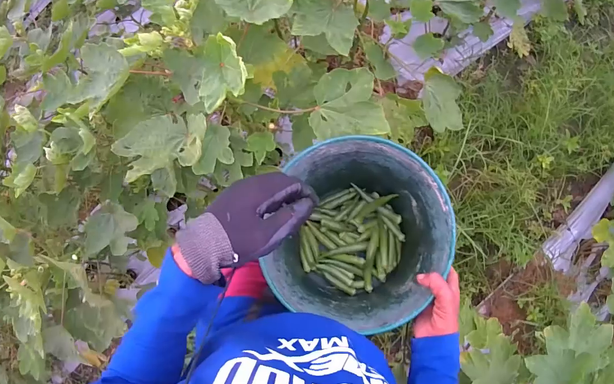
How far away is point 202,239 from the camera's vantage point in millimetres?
321

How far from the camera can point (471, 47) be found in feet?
4.064

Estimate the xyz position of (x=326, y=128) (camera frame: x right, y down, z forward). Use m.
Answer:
(0.035, -0.113, 0.611)

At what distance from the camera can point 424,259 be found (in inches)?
23.38

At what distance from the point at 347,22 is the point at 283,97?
26.5 centimetres

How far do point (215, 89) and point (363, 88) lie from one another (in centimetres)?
30.6

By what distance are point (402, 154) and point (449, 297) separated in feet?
0.733

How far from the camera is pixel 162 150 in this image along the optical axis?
0.463 metres

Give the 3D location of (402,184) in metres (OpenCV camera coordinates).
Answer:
(0.177, -0.015, 0.622)

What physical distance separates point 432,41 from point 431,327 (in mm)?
620

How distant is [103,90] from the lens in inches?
17.79

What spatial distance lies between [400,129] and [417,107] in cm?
8.0

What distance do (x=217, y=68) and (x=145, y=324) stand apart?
317mm

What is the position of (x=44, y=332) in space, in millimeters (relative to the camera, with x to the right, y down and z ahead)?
(-681, 350, 642)

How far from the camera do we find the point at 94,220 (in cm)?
60.8

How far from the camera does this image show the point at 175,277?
318mm

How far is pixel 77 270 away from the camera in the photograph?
1.562 ft

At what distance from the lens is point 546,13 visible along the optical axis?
86.1 centimetres
